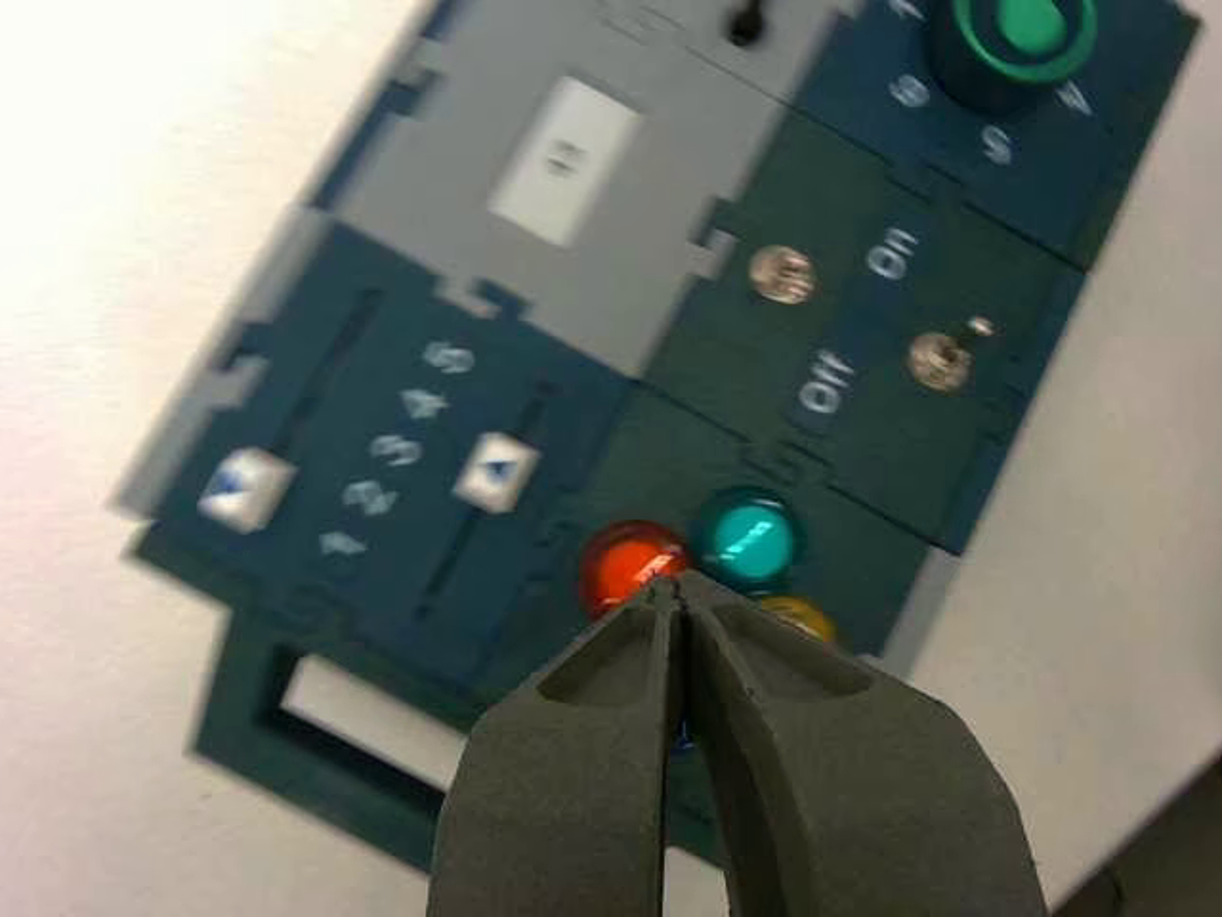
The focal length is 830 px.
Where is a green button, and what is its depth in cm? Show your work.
Pixel: (751, 543)
Opposite edges: (713, 535), (793, 551)
Apparent span = √((793 - 713)² + (551 - 535)²) = 82 px
True span ≈ 2.3 cm
Distance = focal length × true span / apparent span = 830 × 2.3 / 82 = 23.3 cm
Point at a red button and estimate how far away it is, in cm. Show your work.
Pixel: (632, 553)
Opposite edges: (581, 585), (672, 533)
Apparent span = √((672 - 581)² + (585 - 533)²) = 105 px
True span ≈ 2.9 cm
Distance = focal length × true span / apparent span = 830 × 2.9 / 105 = 22.9 cm
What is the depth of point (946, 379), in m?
0.25
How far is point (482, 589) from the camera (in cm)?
23.0
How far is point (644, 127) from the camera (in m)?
0.25
